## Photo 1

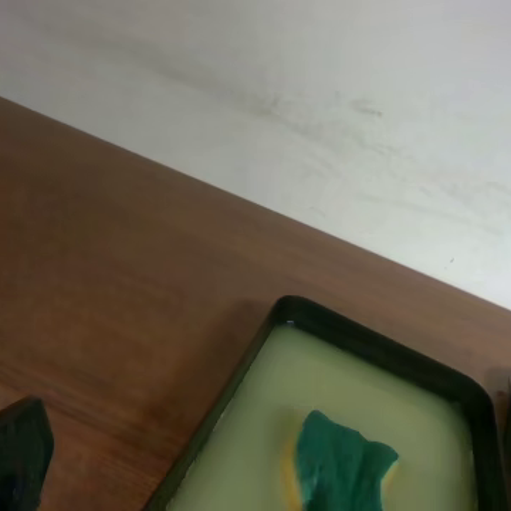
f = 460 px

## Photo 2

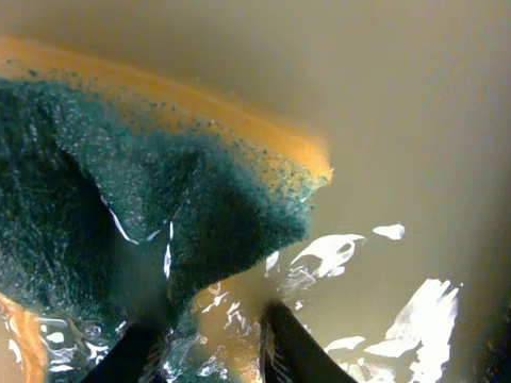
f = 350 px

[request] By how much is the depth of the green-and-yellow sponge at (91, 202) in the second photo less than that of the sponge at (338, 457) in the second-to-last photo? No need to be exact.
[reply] 0.22 metres
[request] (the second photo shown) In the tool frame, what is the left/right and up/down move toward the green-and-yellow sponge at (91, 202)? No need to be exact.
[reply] left by 0.03 metres / up by 0.03 metres
